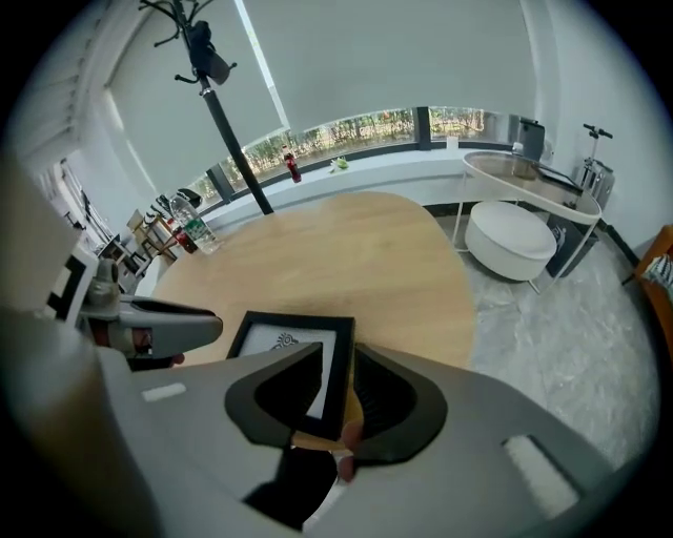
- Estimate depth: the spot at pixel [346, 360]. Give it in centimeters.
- 13.4 centimeters
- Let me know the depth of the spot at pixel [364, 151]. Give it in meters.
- 0.934 meters
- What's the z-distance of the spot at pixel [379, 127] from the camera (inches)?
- 33.7 inches
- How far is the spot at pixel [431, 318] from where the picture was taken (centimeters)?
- 14.9 centimeters
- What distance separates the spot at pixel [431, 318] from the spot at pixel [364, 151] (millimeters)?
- 1148 millimeters
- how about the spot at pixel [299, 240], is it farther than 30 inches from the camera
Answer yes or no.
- no
